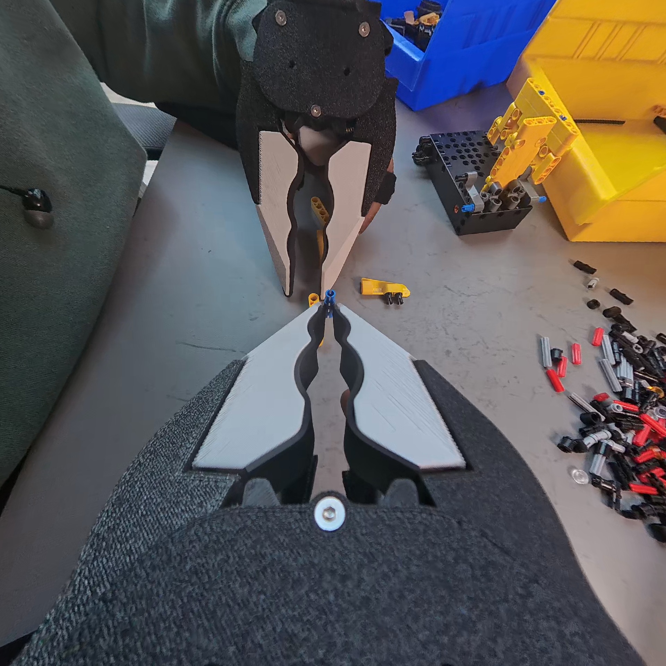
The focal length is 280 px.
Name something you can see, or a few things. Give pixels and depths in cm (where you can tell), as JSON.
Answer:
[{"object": "yellow beam assembly", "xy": [522, 144], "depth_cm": 19.5}, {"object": "blue bin", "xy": [465, 47], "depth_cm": 27.6}, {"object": "yellow bin", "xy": [608, 119], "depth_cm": 33.1}, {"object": "black perforated block", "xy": [454, 163], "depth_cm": 25.0}, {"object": "blue pin", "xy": [329, 300]}]

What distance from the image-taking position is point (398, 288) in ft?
0.704

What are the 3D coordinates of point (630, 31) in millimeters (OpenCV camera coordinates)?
(284, -288, 266)

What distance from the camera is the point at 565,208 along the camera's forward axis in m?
0.249

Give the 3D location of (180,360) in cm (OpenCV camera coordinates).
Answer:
(-10.3, 1.9, 19.0)

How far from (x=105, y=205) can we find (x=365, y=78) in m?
0.187

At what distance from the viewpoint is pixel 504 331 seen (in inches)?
8.40

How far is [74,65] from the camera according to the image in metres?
0.186

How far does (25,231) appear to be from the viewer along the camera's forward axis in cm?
15.4

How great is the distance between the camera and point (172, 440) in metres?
0.069

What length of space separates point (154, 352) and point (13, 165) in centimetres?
12.1

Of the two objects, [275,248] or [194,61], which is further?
[194,61]

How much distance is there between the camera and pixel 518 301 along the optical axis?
22.5 centimetres

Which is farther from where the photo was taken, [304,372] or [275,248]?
[275,248]

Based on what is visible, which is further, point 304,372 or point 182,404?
point 182,404

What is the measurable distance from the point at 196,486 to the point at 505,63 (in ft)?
1.628

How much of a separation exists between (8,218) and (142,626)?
0.682 feet

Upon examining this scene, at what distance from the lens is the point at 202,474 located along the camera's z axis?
0.062 metres
